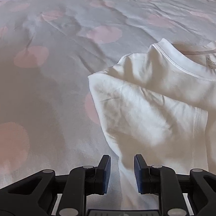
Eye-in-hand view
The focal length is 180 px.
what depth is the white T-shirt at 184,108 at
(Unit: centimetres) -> 22.4 cm
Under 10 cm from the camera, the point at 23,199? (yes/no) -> yes
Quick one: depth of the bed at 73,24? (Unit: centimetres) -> 38.9 cm
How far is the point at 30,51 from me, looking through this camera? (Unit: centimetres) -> 32.5 cm
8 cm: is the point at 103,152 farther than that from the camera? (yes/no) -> yes
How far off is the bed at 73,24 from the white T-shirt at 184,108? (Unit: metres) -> 0.311 m
